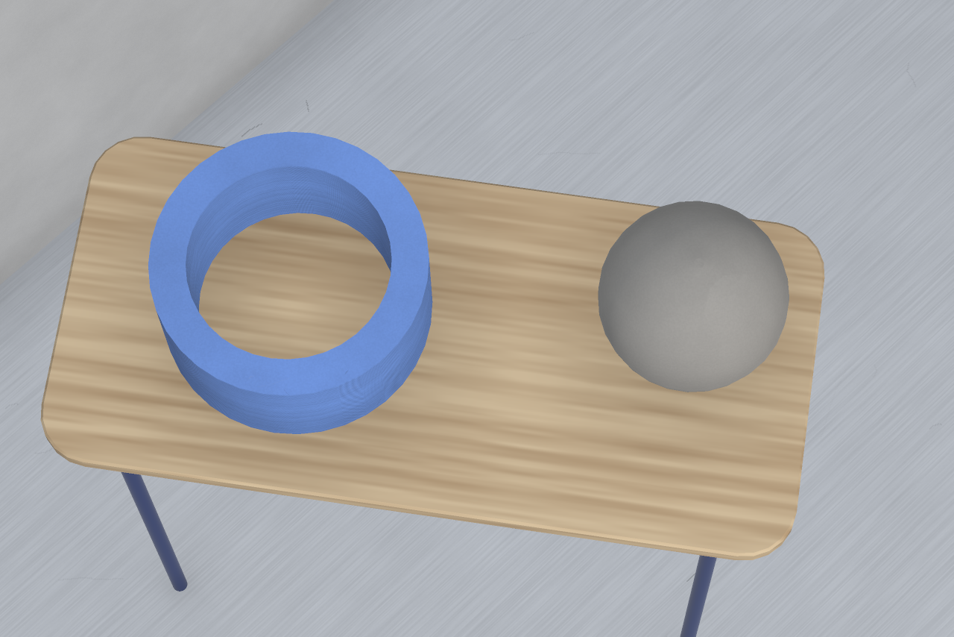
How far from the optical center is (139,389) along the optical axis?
3.593 feet

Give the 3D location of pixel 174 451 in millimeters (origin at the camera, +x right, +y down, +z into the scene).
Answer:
(-114, 50, 1087)

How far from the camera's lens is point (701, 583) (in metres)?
1.16

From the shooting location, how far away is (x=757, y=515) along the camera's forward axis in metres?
1.08

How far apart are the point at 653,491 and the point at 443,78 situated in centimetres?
37.3

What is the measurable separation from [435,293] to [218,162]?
10.0cm

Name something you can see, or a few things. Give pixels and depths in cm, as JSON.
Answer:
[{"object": "ball", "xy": [693, 296], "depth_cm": 103.2}]

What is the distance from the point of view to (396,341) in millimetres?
1050

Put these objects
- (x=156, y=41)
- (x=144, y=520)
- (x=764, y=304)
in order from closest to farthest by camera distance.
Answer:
(x=764, y=304), (x=144, y=520), (x=156, y=41)

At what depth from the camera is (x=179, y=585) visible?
51.29 inches

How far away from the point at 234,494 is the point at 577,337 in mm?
282

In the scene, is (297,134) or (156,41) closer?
(297,134)

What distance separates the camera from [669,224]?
3.431ft

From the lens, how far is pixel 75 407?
1.09 m

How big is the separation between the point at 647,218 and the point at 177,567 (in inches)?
12.96

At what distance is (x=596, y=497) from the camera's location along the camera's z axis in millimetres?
1079

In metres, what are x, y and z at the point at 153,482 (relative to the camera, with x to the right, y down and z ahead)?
(-0.149, 0.076, 1.329)

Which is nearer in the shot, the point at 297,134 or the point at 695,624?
the point at 297,134
